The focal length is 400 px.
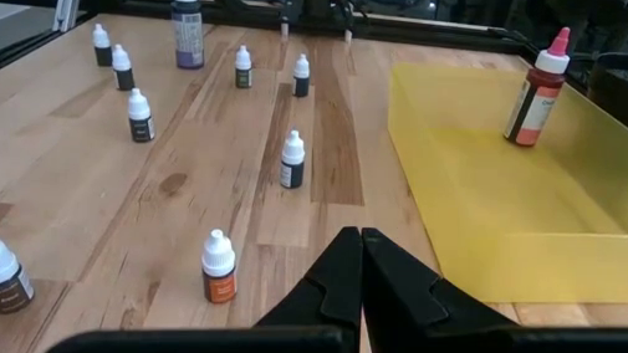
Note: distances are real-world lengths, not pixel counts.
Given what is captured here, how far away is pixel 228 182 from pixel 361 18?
0.502 m

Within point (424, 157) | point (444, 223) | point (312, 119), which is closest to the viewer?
point (444, 223)

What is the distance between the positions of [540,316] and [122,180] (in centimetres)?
32.0

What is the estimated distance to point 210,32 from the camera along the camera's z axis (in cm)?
66.9

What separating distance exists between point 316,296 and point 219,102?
16.54 inches

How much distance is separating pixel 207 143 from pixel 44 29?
48.7cm

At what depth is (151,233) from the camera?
282 millimetres

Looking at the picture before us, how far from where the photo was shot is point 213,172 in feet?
1.141

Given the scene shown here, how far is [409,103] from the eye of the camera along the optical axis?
348mm

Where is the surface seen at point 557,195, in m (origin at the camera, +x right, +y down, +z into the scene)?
(0.223, 0.018, 0.363)

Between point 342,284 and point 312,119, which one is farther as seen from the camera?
point 312,119

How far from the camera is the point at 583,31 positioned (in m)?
2.590

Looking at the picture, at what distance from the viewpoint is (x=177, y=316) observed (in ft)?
0.754

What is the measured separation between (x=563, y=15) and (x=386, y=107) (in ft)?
8.923

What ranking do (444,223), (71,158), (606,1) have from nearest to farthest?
(444,223) < (71,158) < (606,1)

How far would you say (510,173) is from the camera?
38.8cm

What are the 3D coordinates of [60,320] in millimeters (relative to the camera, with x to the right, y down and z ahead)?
(-140, 80, 222)

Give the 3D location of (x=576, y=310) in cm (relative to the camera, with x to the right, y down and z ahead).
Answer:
(16.9, 8.6, 25.6)

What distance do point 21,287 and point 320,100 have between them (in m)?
0.349

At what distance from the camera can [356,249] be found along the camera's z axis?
3.47 inches

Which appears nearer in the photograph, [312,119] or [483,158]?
[483,158]

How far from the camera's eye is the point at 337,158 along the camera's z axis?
382mm

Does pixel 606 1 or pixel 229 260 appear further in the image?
pixel 606 1
